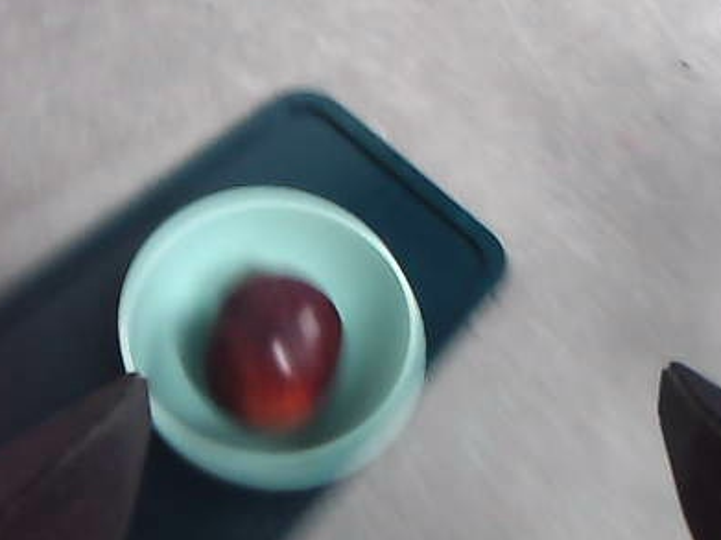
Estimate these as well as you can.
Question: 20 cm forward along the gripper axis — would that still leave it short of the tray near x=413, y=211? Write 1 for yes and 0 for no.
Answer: 1

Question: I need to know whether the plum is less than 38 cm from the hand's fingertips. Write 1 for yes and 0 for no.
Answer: 1

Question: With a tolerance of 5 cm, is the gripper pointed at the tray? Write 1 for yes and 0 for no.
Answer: 0

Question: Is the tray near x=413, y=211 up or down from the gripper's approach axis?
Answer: down

